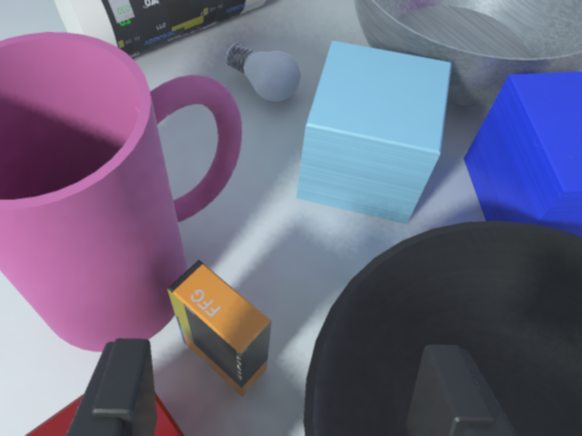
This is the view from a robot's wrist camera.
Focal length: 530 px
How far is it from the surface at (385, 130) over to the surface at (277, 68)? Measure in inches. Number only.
3.4

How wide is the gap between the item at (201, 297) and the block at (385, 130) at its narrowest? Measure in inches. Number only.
3.0

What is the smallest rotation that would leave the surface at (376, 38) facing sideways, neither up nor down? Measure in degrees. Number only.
16

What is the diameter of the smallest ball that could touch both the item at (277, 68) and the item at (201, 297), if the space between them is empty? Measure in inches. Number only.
5.0

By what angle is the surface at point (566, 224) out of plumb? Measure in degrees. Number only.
0

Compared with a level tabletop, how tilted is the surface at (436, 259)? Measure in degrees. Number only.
62

